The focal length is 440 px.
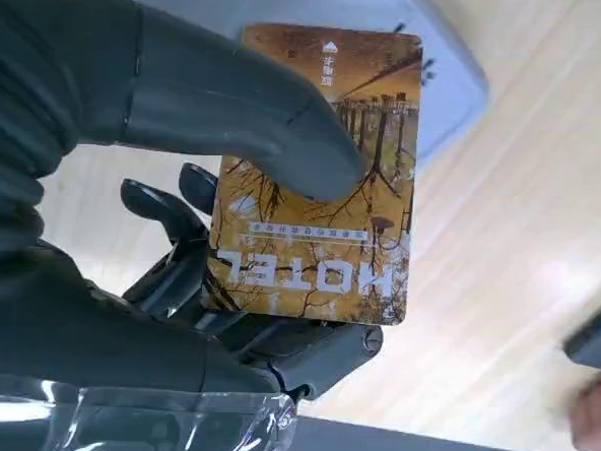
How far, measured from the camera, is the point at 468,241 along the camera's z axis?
0.23 m

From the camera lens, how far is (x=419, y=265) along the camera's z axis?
233mm

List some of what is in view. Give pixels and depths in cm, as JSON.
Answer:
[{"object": "card", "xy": [325, 254], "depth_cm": 11.8}]

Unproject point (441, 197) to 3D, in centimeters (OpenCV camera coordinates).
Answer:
(6.8, -1.3, 20.6)

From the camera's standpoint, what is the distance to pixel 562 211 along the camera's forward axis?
22.0 cm

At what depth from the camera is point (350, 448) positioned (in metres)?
1.89

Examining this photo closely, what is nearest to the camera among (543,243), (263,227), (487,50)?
(263,227)

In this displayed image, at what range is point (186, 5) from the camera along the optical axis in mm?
137

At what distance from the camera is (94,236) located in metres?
0.21

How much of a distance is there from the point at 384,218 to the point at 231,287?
1.77 inches

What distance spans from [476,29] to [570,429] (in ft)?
1.22

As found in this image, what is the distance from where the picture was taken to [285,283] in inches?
4.66

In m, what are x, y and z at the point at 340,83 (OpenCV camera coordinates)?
(0.011, -0.040, 0.123)

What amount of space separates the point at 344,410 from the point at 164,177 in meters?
0.22

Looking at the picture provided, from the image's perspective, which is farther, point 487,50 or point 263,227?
point 487,50

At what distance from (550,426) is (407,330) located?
0.723 ft

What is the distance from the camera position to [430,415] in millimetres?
340

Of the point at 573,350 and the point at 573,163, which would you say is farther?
the point at 573,350
